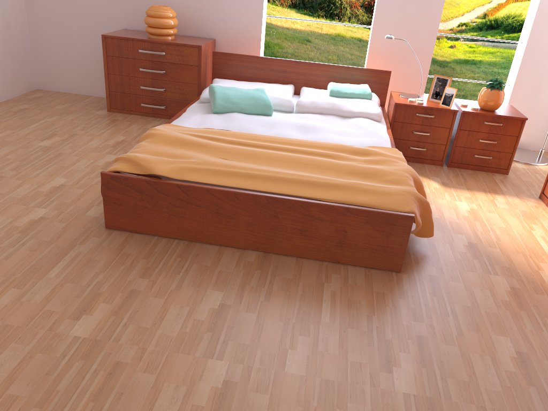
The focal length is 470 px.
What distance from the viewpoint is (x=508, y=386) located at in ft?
5.30

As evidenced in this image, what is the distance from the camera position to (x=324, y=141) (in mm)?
2777

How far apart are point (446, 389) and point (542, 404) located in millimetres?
311

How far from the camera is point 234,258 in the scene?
2.17 meters

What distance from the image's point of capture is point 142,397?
57.0 inches

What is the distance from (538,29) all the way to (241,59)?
90.6 inches

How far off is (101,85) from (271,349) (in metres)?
3.49

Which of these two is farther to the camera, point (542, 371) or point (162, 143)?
point (162, 143)

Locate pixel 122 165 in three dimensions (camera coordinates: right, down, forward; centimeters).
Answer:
(-72, -19, 225)

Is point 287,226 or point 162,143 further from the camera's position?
point 162,143

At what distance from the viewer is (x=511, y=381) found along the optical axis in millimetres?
1637

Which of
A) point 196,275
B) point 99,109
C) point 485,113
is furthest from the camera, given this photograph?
point 99,109

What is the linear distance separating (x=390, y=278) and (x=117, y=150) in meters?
2.07

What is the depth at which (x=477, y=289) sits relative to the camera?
6.93 ft

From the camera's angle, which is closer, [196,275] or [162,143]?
[196,275]

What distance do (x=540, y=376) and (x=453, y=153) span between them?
2061 mm

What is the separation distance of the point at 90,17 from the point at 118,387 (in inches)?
141

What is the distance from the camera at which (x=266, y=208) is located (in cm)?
214

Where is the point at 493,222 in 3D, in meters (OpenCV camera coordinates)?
(1.26, 0.10, 2.73)

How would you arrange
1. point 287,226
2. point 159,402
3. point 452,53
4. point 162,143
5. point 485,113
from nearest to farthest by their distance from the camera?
1. point 159,402
2. point 287,226
3. point 162,143
4. point 485,113
5. point 452,53

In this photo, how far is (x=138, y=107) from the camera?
156 inches

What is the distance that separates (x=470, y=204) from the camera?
293 centimetres

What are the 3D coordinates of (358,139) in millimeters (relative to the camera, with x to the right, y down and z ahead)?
(521, -406, 2916)
